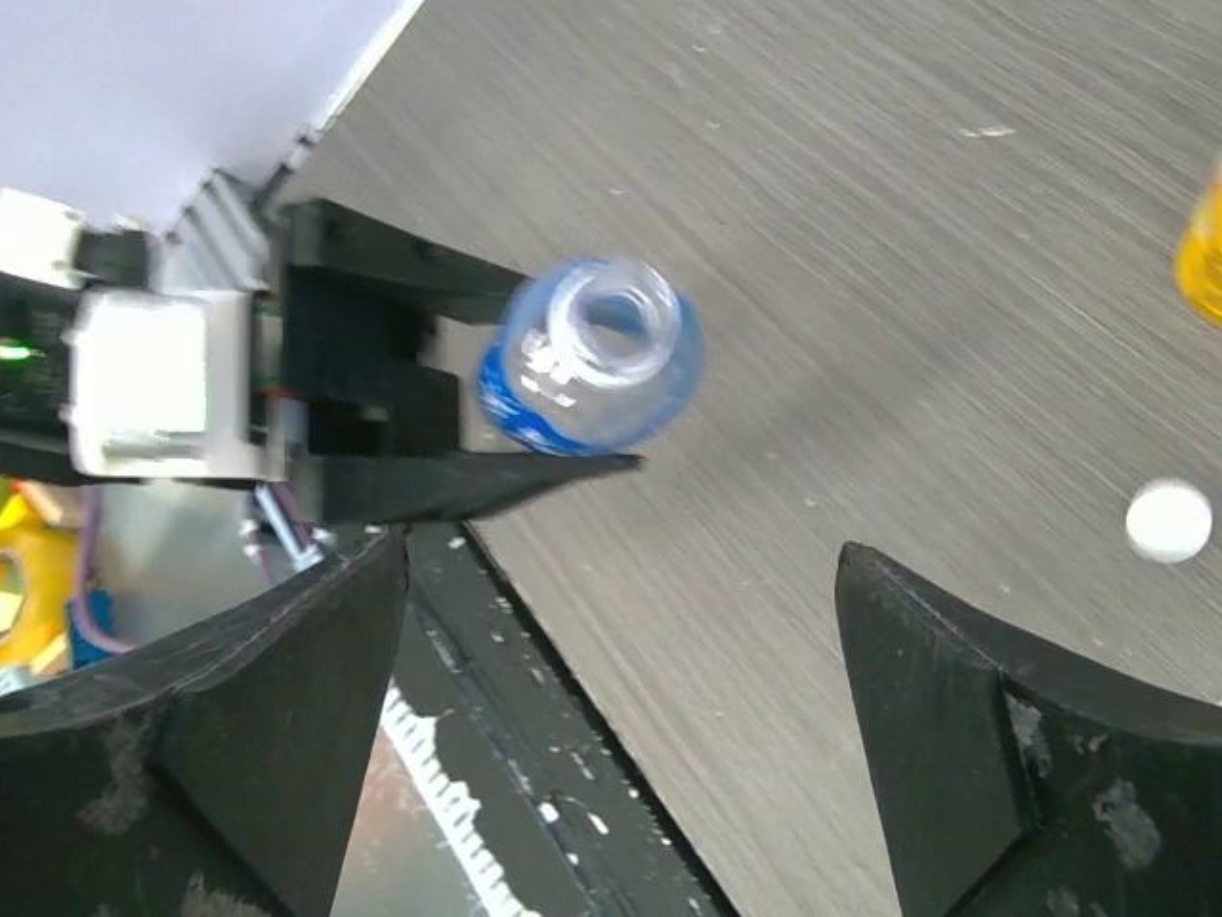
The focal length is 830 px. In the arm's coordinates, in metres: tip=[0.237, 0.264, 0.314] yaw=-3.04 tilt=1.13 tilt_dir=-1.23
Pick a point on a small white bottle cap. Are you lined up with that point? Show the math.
Small white bottle cap: at (1171, 511)
Going straight down, the gripper lands at: (899, 598)
Offset right in the image ≈ 0.120 m
Offset up in the image ≈ 0.036 m
Image right, in the arm's axes = (cos(yaw), sin(yaw)) = (cos(-3.04), sin(-3.04)) = (-0.995, -0.101)
Image up, in the arm's axes = (-sin(yaw), cos(yaw)) = (0.101, -0.995)
Move = offset right · image right + offset up · image up = 0.120 · (-0.995, -0.101) + 0.036 · (0.101, -0.995) = (-0.116, -0.048) m
Target = tip + move = (0.237, 0.264) + (-0.116, -0.048) = (0.121, 0.216) m
Distance to move = √((-0.116)² + (-0.048)²) = 0.126 m
Lined up (within 0.02 m)? 0.126 ≥ 0.02, so no
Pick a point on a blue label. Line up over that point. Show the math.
Blue label: at (518, 421)
Going straight down, the gripper lands at: (899, 598)
Offset right in the image ≈ -0.071 m
Offset up in the image ≈ 0.047 m
Image right, in the arm's axes = (cos(yaw), sin(yaw)) = (cos(-3.04), sin(-3.04)) = (-0.995, -0.101)
Image up, in the arm's axes = (-sin(yaw), cos(yaw)) = (0.101, -0.995)
Move = offset right · image right + offset up · image up = -0.071 · (-0.995, -0.101) + 0.047 · (0.101, -0.995) = (0.075, -0.040) m
Target = tip + move = (0.237, 0.264) + (0.075, -0.040) = (0.312, 0.224) m
Distance to move = √(0.075² + (-0.040)²) = 0.085 m
Already lined up (within 0.02 m)? 0.085 ≥ 0.02, so no
